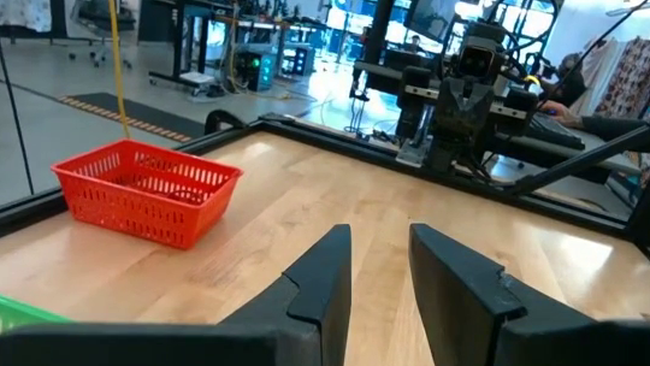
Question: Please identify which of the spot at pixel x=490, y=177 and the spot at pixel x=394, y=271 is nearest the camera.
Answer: Going with the spot at pixel x=394, y=271.

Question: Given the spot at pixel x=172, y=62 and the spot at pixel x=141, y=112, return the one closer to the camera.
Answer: I'd say the spot at pixel x=141, y=112.

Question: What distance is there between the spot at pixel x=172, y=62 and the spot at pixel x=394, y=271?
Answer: The distance is about 509.3 cm.

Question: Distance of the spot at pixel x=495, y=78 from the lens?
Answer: 54.1 cm.

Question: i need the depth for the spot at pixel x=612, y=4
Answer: About 383.6 cm from the camera.

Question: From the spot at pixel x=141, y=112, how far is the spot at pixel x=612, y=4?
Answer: 473.0 cm or so.

